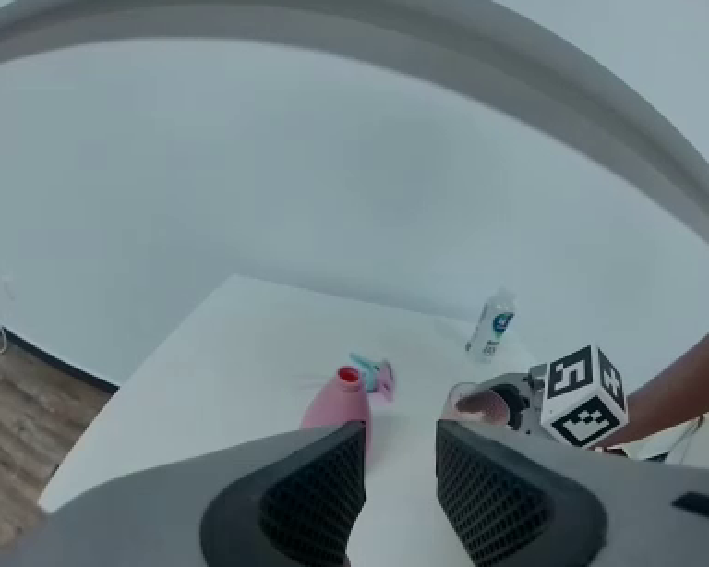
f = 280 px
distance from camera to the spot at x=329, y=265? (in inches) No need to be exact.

Its depth is about 30 in.

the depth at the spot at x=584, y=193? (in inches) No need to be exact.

24 in from the camera.

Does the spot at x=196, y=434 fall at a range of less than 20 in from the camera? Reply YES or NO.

YES

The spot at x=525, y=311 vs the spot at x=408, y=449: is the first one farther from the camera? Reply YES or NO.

YES

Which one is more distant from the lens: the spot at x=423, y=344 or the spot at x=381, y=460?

The spot at x=423, y=344, it's more distant.

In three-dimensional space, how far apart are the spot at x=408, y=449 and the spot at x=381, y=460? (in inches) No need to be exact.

They're about 2 in apart.

